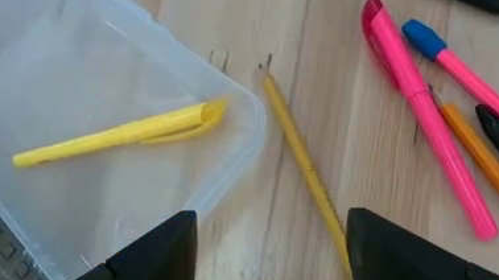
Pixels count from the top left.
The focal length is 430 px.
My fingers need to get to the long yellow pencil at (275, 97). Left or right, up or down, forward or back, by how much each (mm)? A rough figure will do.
Right: 12 millimeters, up: 5 millimeters, forward: 140 millimeters
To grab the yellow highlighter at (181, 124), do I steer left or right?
Left
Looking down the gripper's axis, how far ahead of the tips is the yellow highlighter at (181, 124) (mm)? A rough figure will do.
About 132 millimeters
